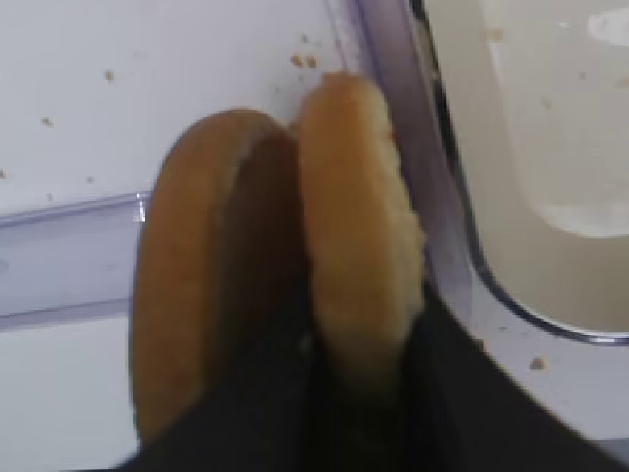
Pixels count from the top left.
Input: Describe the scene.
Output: Two golden-brown pieces that look like bread or bun halves stand on edge in the middle, with dark, blurry shapes below them. Around them is a pale surface with crumbs and lavender-tinted strips. A cream-coloured container or tray with a dark edge is on the right.
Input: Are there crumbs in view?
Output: Yes, small brown crumbs are scattered on the pale surface.
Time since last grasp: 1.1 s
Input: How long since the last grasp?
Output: It has been 1.1 seconds since the last grasp.
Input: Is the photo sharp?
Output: No, it is blurry, especially near the bottom.
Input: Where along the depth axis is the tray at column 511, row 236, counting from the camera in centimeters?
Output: 16.7
